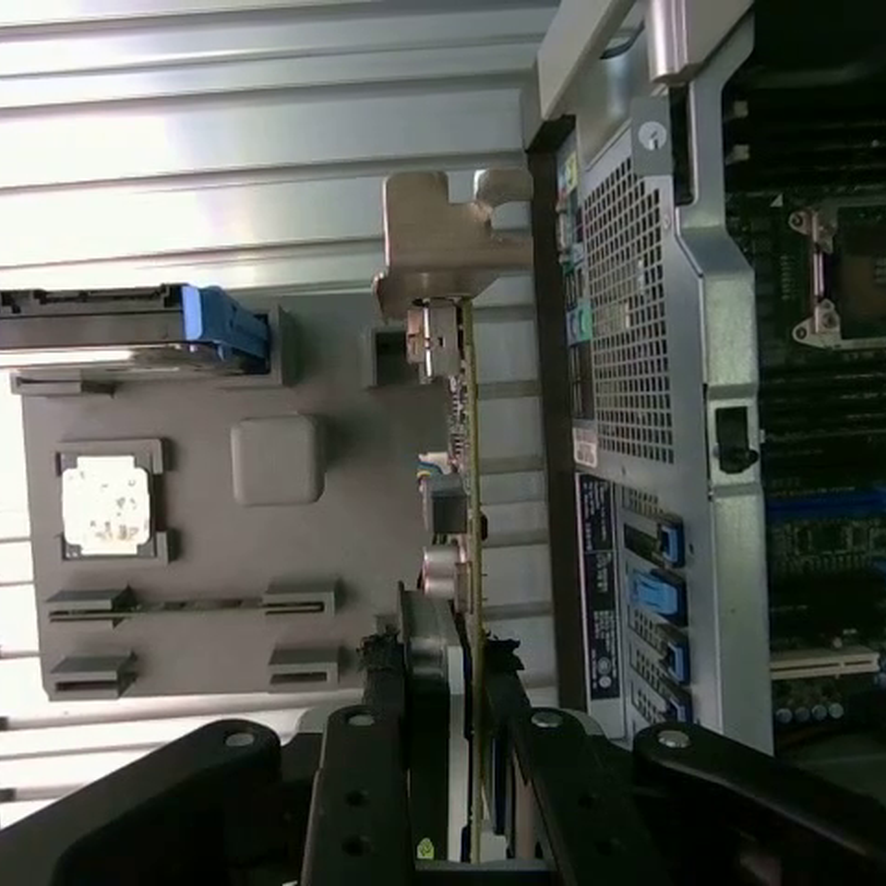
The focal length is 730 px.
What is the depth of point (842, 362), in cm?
36.4
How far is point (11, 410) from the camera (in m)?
0.38
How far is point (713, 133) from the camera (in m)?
0.23
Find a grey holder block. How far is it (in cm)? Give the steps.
Pixel: (82, 678)
Edge pixels: (50, 678), (134, 675)
Apparent size = sqrt((134 - 50)^2 + (678 - 675)^2) = 84 px
Real size ≈ 4.0 cm
Distance from the camera = focal length * real size / apparent size = 730 * 4.0 / 84 = 34.8 cm
